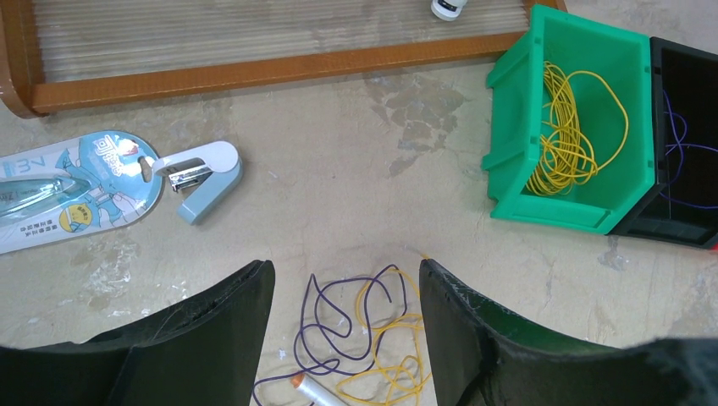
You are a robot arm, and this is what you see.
If the camera had to face the green bin located at (584, 46) squarely, which way would it rotate, left or right?
(a) left (b) right
b
Should the operator aim the camera further left or right to frame the stapler located at (205, 165) in the middle?
(a) left (b) right
a
